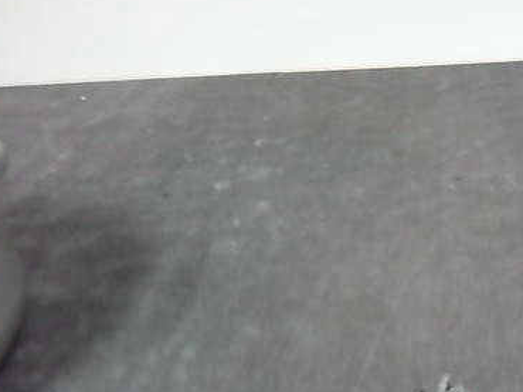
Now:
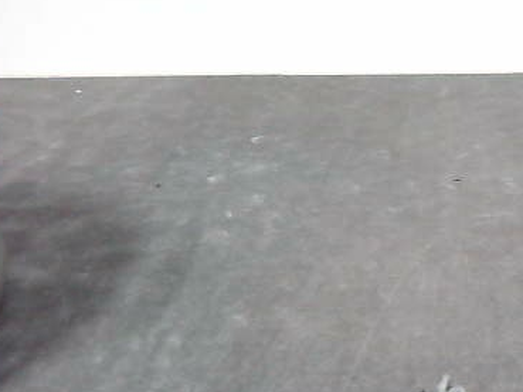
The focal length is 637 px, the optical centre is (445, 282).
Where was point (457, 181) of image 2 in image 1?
[458, 180]
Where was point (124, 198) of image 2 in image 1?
[133, 209]
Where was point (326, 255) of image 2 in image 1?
[332, 261]
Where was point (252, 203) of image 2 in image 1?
[259, 210]
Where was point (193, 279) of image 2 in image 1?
[204, 290]
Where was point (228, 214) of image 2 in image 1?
[236, 222]
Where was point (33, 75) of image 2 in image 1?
[38, 83]
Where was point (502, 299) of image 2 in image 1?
[504, 301]
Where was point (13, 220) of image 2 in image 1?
[28, 235]
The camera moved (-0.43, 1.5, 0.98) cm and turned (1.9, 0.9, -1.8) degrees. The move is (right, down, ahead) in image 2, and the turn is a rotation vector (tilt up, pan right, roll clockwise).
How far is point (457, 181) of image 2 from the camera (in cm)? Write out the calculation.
Same point in image 1: (458, 180)
Lens distortion: small
With the camera's turn undone = (458, 180) rotated by (-1.9, -0.9, 1.8) degrees = (451, 202)
Disparity in y = 202 - 181 = 21 px
Pixels from centre = 202 - 282 = -80 px
Depth = (focal length * move down - pixels from centre * move ahead) / disparity = (637 * 1.5 - (-80) * 0.98) / 21 = (955.5 - (-78.4)) / 21 = 1033.9 / 21 = 49.2 cm
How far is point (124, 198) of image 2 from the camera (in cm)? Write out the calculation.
Same point in image 1: (133, 209)
Lens distortion: small
With the camera's turn undone = (133, 209) rotated by (-1.9, -0.9, 1.8) degrees = (124, 220)
Disparity in y = 220 - 198 = 22 px
Pixels from centre = 220 - 282 = -62 px
Depth = (focal length * move down - pixels from centre * move ahead) / disparity = (637 * 1.5 - (-62) * 0.98) / 22 = (955.5 - (-60.76)) / 22 = 1016.26 / 22 = 46.2 cm
